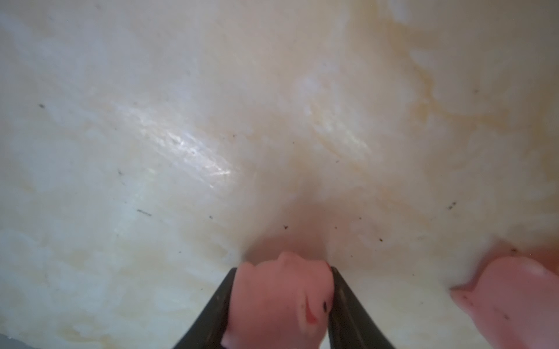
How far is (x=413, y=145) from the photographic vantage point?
79mm

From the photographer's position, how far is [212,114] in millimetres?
75

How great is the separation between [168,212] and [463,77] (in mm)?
130

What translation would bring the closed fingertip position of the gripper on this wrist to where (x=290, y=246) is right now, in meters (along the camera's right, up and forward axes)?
(0.005, 0.013, 0.003)

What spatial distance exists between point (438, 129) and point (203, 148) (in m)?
0.093

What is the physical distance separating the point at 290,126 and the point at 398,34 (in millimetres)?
46

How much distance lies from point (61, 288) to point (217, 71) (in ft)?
0.466

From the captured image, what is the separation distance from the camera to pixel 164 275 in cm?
10.4

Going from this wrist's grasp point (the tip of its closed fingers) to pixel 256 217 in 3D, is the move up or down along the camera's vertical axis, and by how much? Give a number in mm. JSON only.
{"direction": "up", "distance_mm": 28}

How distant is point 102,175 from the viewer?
8.4 centimetres

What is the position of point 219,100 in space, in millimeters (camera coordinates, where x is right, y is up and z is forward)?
(-24, 23, 73)

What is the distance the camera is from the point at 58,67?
0.070 m

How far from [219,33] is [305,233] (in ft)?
0.277

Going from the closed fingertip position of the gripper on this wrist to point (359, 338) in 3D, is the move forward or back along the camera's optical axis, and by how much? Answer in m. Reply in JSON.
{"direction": "back", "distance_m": 0.037}

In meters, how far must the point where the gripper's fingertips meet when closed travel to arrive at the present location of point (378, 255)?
0.050

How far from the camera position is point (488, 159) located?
0.081m

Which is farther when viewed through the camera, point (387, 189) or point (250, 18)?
point (387, 189)

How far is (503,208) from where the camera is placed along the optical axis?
0.291ft

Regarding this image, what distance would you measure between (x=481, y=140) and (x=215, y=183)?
110 mm

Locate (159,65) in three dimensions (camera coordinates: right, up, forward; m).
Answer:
(-0.044, 0.034, 0.069)

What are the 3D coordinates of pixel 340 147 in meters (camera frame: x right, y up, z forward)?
(0.024, 0.007, 0.079)

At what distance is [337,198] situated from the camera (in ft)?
0.286

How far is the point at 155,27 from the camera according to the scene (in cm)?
6.5
